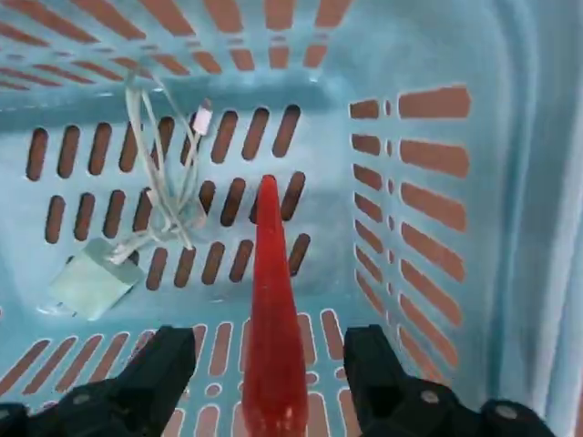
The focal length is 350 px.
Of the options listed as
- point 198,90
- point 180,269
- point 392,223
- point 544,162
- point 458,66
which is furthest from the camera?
point 180,269

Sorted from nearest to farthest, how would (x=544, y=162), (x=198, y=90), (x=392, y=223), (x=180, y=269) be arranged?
(x=544, y=162), (x=392, y=223), (x=198, y=90), (x=180, y=269)

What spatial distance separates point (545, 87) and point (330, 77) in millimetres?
166

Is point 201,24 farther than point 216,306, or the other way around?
point 216,306

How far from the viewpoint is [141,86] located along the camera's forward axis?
22.2 centimetres

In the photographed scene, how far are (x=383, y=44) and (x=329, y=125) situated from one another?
0.102 m

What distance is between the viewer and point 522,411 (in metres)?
0.085

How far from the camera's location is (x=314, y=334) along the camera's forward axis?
0.806ft

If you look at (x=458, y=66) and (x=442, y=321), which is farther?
(x=442, y=321)

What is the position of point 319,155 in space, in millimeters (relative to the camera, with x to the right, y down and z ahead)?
(18, -48, 255)

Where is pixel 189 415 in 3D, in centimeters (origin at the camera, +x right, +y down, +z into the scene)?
(-5.7, 10.6, 19.1)

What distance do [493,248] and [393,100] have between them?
0.086 m

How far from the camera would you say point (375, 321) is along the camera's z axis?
22.9cm

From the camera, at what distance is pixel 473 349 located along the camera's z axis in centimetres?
12.5

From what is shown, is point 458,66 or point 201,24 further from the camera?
point 201,24

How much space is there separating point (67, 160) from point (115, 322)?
0.127 metres

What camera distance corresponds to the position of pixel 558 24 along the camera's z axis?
75mm

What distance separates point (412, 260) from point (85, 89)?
0.224 meters

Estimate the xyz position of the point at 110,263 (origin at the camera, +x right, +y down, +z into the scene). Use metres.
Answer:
(-0.131, 0.029, 0.250)

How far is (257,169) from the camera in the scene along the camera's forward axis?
256 millimetres

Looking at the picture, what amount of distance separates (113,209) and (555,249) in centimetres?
26.2

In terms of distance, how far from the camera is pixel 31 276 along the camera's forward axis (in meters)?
0.266

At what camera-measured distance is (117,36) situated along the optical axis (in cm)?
14.5
